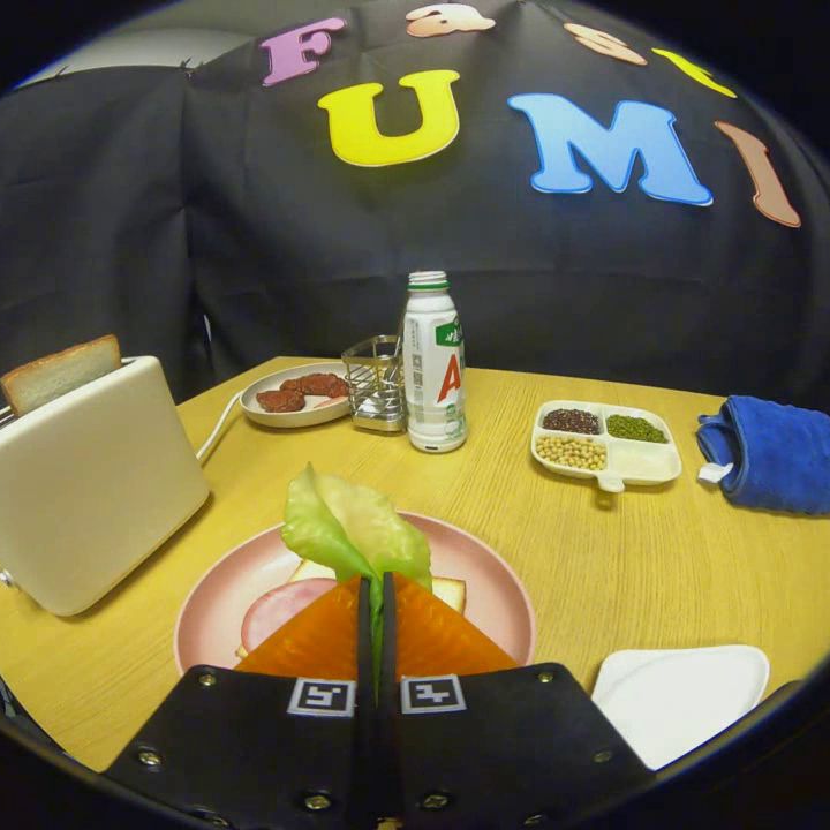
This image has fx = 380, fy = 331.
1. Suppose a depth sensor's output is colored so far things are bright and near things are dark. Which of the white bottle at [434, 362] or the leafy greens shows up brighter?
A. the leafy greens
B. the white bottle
B
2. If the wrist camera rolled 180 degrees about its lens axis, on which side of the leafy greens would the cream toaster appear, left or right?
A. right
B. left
A
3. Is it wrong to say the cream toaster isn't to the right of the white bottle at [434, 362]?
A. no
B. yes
A
